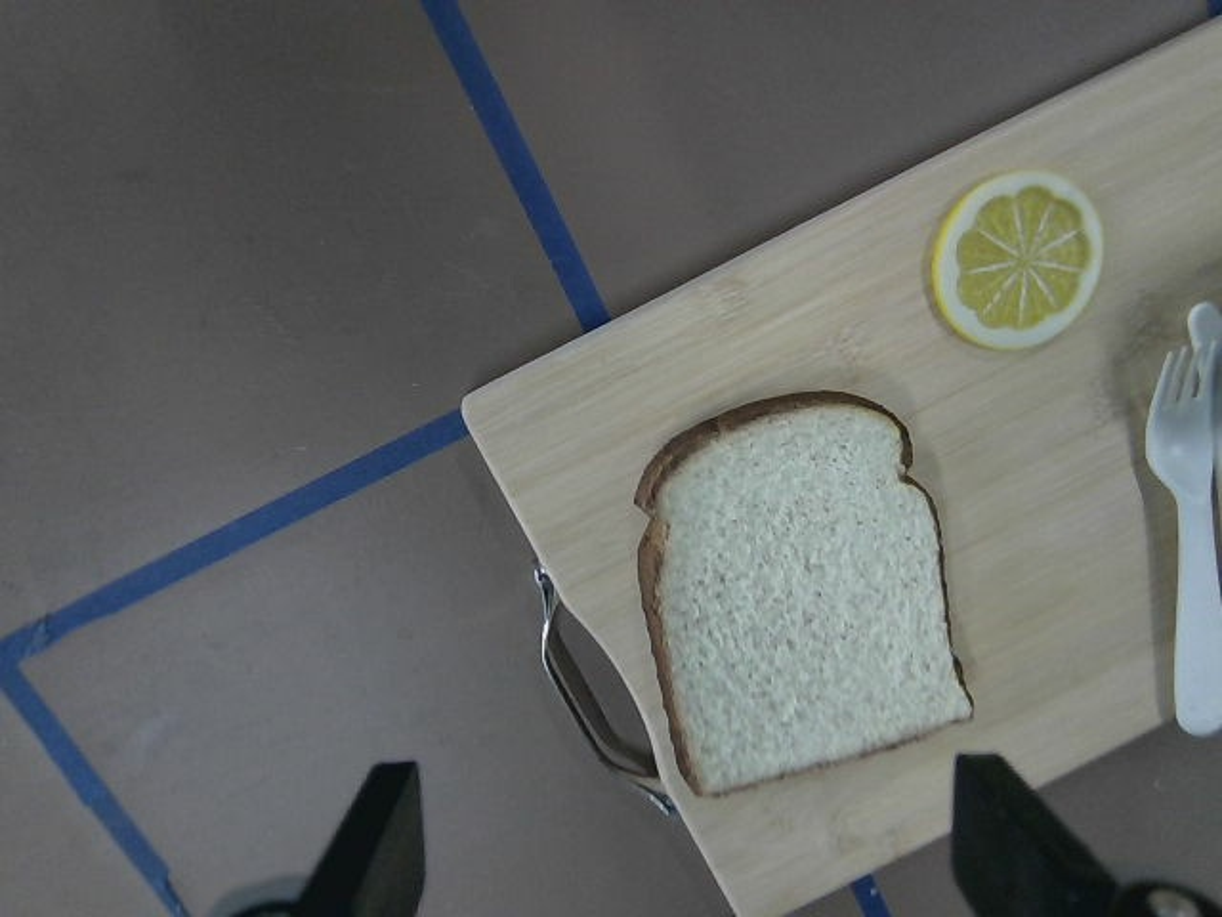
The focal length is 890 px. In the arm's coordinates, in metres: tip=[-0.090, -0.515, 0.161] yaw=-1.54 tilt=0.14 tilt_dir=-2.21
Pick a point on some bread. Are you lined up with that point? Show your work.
Bread: at (791, 553)
Going straight down, the gripper lands at: (603, 545)
Gap right in the image ≈ 0.065 m
Gap up in the image ≈ -0.005 m
Image right, in the arm's axes = (cos(yaw), sin(yaw)) = (cos(-1.54), sin(-1.54)) = (0.031, -1.000)
Image up, in the arm's axes = (-sin(yaw), cos(yaw)) = (1.000, 0.031)
Move = gap right × image right + gap up × image up = 0.065 × (0.031, -1.000) + (-0.005) × (1.000, 0.031) = (-0.003, -0.065) m
New position = tip + move = (-0.090, -0.515) + (-0.003, -0.065) = (-0.093, -0.580) m
Distance to move = √((-0.003)² + (-0.065)²) = 0.065 m
Lined up (within 0.02 m)? 0.065 ≥ 0.02, so no
